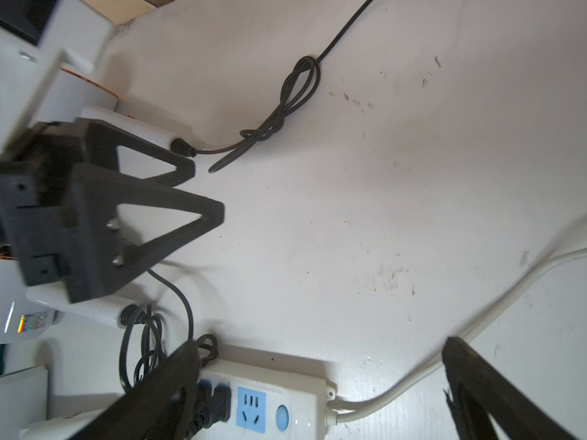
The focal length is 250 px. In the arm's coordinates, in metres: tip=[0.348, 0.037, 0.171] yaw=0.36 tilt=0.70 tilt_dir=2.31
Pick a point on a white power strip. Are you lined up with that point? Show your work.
White power strip: pixel (279, 402)
Spot straight below the gripper: (365, 300)
Error right in the picture: about -0.080 m
Error up in the picture: about -0.087 m
Picture right, in the arm's axes = (cos(yaw), sin(yaw)) = (cos(0.36), sin(0.36)) = (0.936, 0.352)
Picture up, in the arm's axes = (-sin(yaw), cos(yaw)) = (-0.352, 0.936)
Move = error right * picture right + error up * picture up = -0.080 * (0.936, 0.352) + (-0.087) * (-0.352, 0.936) = (-0.044, -0.110) m
Target = tip + move = (0.348, 0.037) + (-0.044, -0.110) = (0.304, -0.073) m
Length of the move = sqrt((-0.044)^2 + (-0.110)^2) = 0.118 m
Lined up (within 0.02 m)? 0.118 >= 0.02, so no
